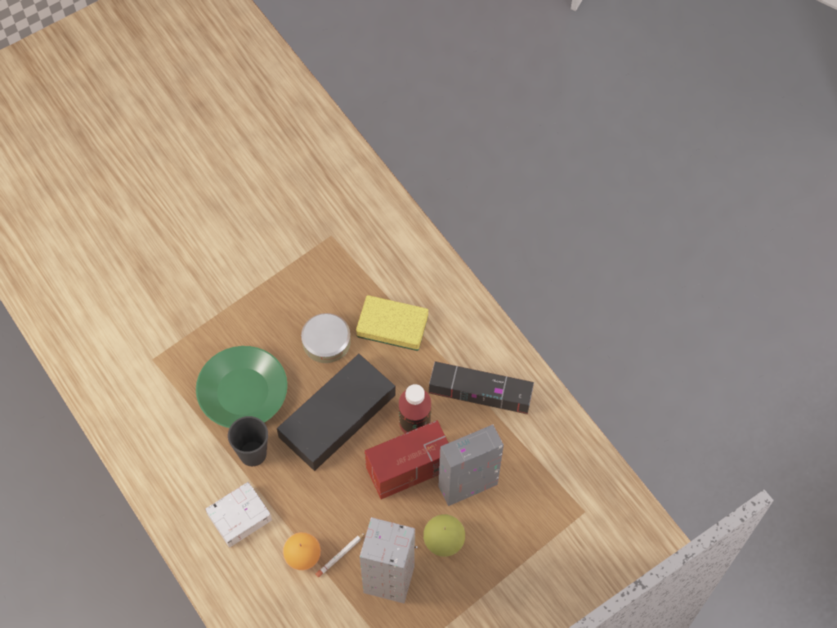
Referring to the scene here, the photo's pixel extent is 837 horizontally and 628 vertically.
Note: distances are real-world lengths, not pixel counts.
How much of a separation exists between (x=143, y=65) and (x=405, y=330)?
0.788 metres

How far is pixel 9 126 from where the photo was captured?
8.840ft

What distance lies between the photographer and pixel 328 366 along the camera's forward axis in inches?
97.00

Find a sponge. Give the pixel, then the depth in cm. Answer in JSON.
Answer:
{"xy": [392, 323], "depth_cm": 247.2}

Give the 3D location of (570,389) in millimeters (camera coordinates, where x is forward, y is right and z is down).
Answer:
(3109, 336, 167)

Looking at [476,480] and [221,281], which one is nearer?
[476,480]

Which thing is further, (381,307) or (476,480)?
(381,307)

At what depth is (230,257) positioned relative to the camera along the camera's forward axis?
2.564 meters

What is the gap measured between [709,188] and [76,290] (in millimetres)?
1563

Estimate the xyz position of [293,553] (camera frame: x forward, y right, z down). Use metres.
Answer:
(2.254, -0.199, 0.384)

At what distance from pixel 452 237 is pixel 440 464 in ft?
3.641

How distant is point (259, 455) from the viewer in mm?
2332

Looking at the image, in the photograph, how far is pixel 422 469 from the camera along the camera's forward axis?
2.313 m

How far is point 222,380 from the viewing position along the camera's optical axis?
96.30 inches

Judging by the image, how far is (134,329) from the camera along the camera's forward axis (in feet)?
8.188

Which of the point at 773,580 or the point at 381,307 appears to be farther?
the point at 773,580

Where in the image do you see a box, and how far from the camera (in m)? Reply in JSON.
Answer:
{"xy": [470, 464], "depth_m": 2.217}

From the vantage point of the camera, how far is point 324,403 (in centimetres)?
238.5

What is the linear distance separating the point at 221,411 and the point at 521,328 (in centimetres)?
96.3
